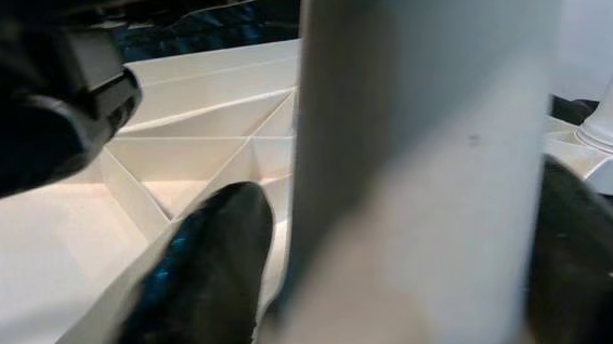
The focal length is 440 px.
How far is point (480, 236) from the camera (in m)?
0.065
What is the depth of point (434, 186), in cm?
6.4
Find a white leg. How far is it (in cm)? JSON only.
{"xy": [429, 47], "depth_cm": 6.0}
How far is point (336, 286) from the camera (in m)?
0.071
